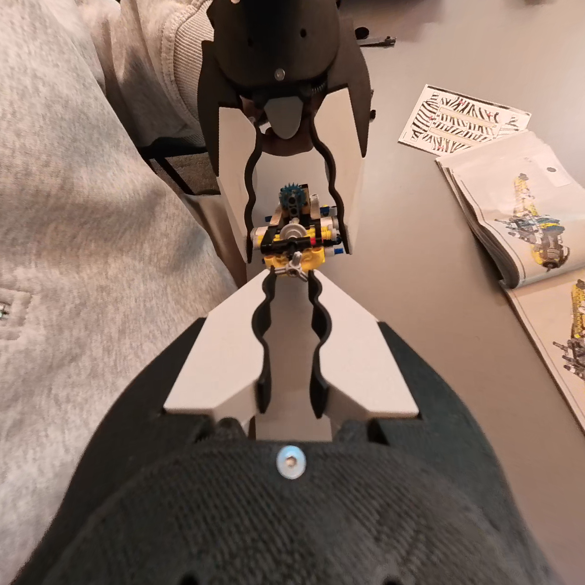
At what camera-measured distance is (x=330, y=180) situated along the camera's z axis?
0.571 feet

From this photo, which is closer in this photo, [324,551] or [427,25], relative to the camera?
[324,551]

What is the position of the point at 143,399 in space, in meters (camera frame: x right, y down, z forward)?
(-0.040, 0.028, 0.065)

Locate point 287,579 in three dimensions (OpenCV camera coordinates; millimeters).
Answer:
(-1, 43, 37)

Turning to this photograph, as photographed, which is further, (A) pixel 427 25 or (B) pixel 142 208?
(A) pixel 427 25

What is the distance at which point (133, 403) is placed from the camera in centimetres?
6.4

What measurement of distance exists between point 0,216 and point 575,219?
0.49 meters

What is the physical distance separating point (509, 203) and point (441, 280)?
126 mm

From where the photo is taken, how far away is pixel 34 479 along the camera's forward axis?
4.44 inches

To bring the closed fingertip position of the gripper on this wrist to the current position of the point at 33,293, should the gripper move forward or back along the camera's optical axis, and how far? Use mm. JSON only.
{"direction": "back", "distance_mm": 20}

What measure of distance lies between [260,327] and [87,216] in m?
0.15

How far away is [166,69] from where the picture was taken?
222mm

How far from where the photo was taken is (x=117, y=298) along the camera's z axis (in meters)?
0.17

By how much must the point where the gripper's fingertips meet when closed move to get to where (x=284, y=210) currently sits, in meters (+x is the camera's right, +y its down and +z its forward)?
(-0.007, -0.052, 0.046)

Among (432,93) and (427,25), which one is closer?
(432,93)

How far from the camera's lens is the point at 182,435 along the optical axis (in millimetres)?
58

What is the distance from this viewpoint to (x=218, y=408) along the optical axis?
6.4 centimetres

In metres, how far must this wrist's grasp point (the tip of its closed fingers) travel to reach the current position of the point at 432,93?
0.40

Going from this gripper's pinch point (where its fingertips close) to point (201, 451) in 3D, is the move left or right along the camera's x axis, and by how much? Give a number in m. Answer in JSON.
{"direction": "left", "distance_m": 0.019}

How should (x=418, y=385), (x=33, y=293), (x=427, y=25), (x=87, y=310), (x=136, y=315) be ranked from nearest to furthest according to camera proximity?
(x=418, y=385)
(x=33, y=293)
(x=87, y=310)
(x=136, y=315)
(x=427, y=25)

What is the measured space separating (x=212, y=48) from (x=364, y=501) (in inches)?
8.58

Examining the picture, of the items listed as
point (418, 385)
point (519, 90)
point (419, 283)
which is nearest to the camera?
point (418, 385)

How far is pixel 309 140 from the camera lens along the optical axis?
0.673 ft

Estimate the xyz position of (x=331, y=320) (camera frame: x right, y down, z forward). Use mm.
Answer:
(15, 11, 94)

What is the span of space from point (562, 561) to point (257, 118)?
485 mm

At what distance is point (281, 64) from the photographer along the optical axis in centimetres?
14.3
